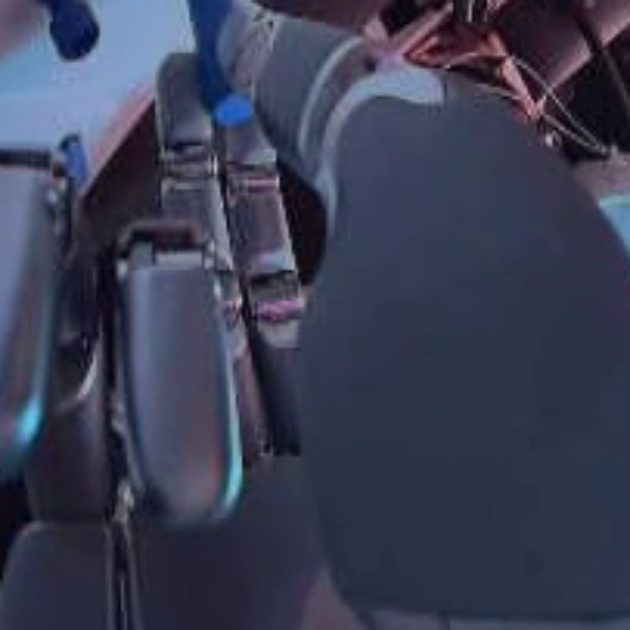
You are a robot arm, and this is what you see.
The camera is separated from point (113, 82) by 17.7 cm.
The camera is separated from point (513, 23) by 111.8 cm.
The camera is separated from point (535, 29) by 109.1 cm.
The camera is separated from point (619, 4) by 94.7 cm.
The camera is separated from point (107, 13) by 12.7 cm.
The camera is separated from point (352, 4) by 40.3 cm.
